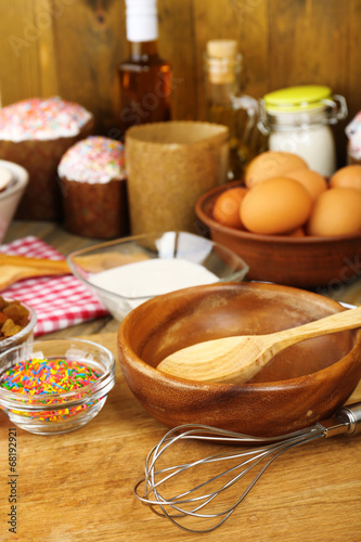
- the whisk wire loop at [210, 494]–the glass jar with flour at [304, 124] distance: 45cm
- the glass jar with flour z distance from camera: 95cm
- the easter cake at [94, 188] distance from lens: 96cm
- the easter cake at [94, 188] longest visible dimension: 10cm
